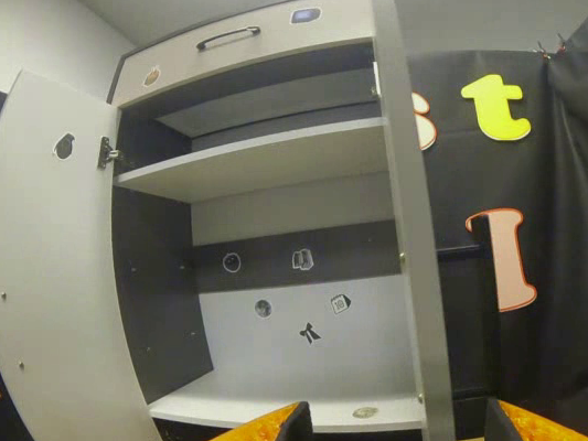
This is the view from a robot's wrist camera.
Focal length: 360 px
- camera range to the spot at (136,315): 567 mm
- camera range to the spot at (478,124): 921 mm
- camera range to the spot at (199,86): 574 mm
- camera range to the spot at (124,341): 518 mm
